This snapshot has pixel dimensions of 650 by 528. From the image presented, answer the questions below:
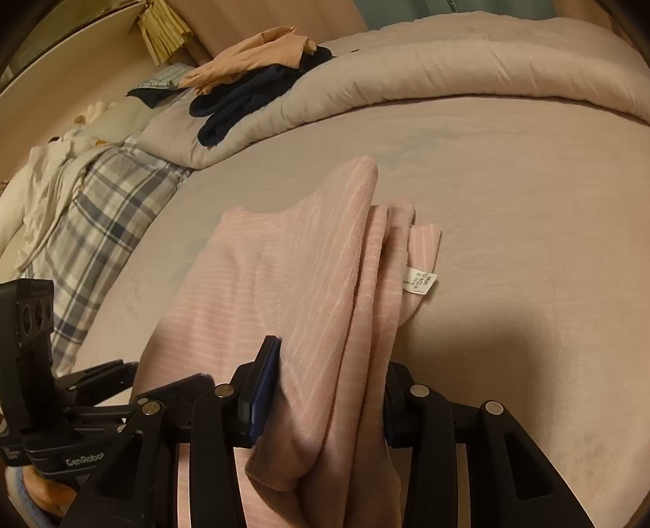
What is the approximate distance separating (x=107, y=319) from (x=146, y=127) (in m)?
0.551

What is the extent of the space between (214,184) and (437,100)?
39.7 cm

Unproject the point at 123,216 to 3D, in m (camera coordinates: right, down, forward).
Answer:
(-0.488, -0.123, 0.473)

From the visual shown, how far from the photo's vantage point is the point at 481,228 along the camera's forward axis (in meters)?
0.136

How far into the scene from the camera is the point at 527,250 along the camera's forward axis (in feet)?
0.367

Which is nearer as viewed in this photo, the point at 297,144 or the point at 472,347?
the point at 472,347

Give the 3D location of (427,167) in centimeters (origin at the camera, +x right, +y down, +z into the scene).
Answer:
(8.5, -8.1, 19.2)

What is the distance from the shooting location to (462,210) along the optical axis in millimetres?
150

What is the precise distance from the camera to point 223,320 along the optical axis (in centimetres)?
14.9

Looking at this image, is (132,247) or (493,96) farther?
(132,247)

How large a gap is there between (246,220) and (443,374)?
184mm

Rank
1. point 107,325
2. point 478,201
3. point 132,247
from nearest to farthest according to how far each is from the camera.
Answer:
1. point 478,201
2. point 107,325
3. point 132,247

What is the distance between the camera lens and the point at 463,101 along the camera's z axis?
23.5cm

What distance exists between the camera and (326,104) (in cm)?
34.6

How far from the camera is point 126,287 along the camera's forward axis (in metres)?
0.388

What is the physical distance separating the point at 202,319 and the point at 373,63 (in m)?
0.373

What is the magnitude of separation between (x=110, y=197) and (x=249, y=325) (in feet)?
2.049

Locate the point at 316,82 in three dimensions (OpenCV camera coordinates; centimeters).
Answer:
(-1.4, -28.9, 33.4)

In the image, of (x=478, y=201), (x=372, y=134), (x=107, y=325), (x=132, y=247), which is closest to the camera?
(x=478, y=201)

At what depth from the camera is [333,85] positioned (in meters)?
0.317

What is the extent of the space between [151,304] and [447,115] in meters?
0.433

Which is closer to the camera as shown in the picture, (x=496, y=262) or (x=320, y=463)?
(x=320, y=463)

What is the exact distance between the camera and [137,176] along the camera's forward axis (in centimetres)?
51.4
